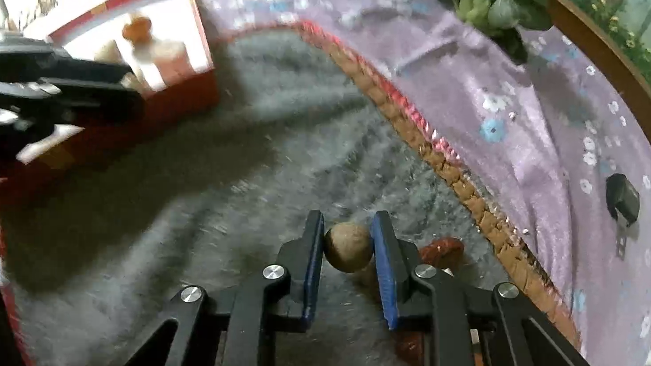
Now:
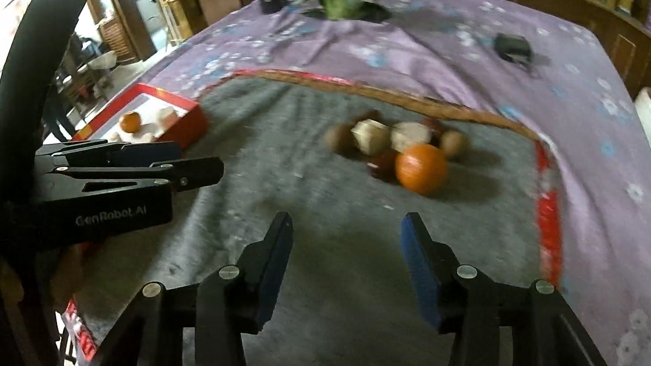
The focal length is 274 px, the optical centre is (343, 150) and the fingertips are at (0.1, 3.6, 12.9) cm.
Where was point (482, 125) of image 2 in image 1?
[550, 327]
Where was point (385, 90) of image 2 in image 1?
[487, 203]
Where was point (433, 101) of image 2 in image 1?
[527, 255]
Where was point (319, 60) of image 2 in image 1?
[420, 74]
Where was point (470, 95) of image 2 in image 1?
[564, 264]
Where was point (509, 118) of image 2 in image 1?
[573, 317]
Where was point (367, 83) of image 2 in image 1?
[469, 172]
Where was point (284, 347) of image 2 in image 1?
out of view
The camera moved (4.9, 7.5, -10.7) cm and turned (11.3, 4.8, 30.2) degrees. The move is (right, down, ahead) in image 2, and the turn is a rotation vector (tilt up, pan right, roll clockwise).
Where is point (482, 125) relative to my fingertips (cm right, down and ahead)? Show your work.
Match in image 1: (550, 327)
Lens distortion: too large to triangulate
Depth by eye ≈ 21.4 cm
Right of the camera ≈ 12.1 cm
Down from the camera ≈ -2.2 cm
From the fingertips = (right, down, depth) - fingertips = (12.1, -2.2, 21.4) - (0.1, 3.6, 12.9) = (12.0, -5.8, 8.5) cm
Between the fingers? no
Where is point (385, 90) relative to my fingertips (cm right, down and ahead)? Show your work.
Match in image 1: (487, 203)
Lens distortion: too large to triangulate
Depth by eye ≈ 26.5 cm
Right of the camera ≈ 4.2 cm
Down from the camera ≈ -5.9 cm
From the fingertips = (right, down, depth) - fingertips = (4.2, -5.9, 26.5) - (0.1, 3.6, 12.9) = (4.1, -9.5, 13.6) cm
Between the fingers? no
